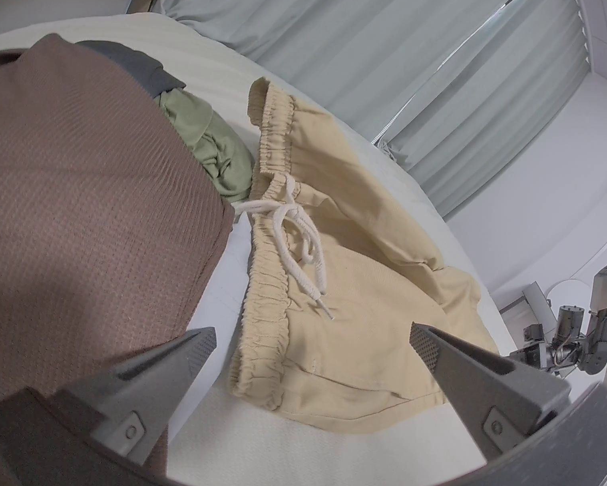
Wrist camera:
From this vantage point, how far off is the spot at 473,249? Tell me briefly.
It's about 68.0 in away.
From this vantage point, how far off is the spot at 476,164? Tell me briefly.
It's about 54.6 in away.
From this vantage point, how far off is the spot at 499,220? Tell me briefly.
It's about 60.3 in away.
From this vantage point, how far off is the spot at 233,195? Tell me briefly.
It's about 6.7 in away.
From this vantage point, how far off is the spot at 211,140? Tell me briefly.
It's about 6.2 in away.
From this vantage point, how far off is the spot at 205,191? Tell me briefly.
It's about 4.9 in away.
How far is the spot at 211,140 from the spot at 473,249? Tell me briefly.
Roughly 94.0 in in a straight line.
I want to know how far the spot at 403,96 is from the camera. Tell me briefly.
Maybe 38.2 in.
